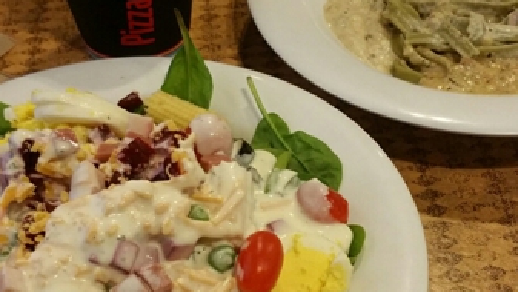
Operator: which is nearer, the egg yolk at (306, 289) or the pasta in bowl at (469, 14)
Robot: Closer: the egg yolk
